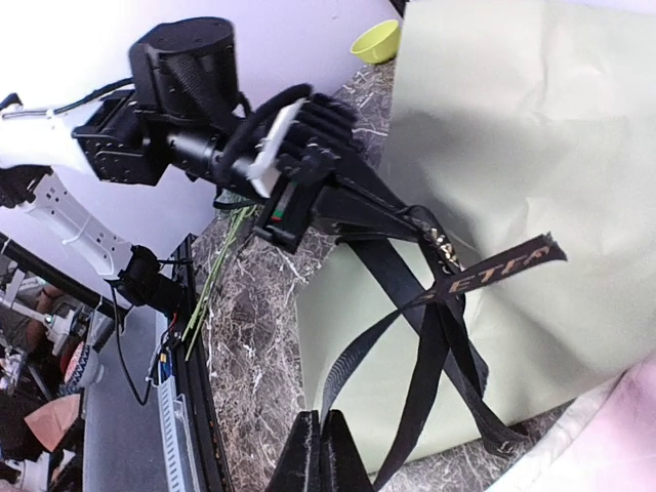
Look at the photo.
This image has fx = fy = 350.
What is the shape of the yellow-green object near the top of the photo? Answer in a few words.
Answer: A rounded bowl shape.
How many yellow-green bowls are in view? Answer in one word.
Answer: One
The spot at pixel 344,431 nearer to the lens than the spot at pixel 158,295?
Answer: yes
Along the optical axis, what's the offset from the spot at pixel 167,429 to the spot at pixel 239,13 (centimetres)? Just the number.
Answer: 14.5
Camera-wise, the spot at pixel 111,162 or the paper at pixel 513,123, which is closer?
Answer: paper at pixel 513,123
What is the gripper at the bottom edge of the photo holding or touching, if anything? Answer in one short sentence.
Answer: It is holding a dark ribbon.
